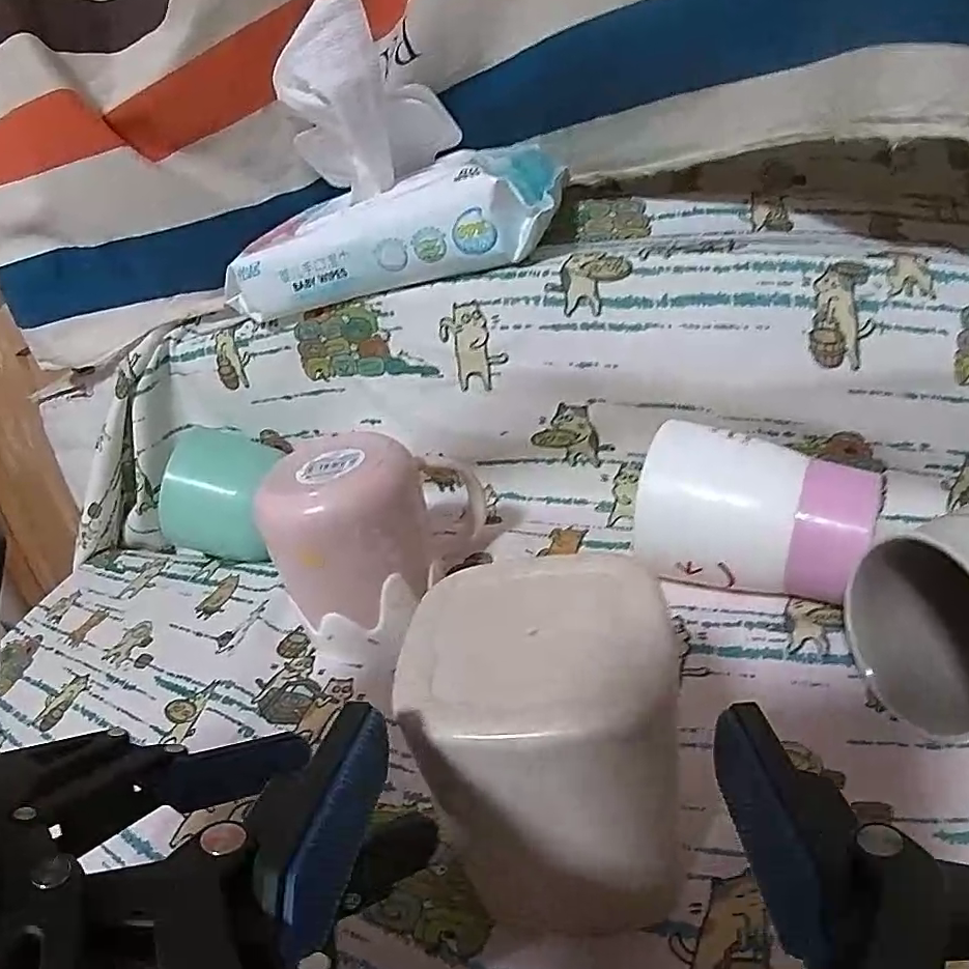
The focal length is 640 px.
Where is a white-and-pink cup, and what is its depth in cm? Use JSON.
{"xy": [761, 511], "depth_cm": 26.5}
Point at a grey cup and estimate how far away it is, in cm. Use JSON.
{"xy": [968, 615], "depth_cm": 24.5}
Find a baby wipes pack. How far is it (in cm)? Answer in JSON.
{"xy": [398, 236], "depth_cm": 31.7}
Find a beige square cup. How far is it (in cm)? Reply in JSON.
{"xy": [553, 730], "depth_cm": 12.5}
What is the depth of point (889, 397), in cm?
29.0
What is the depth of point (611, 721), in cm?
12.5
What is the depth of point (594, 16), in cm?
27.0
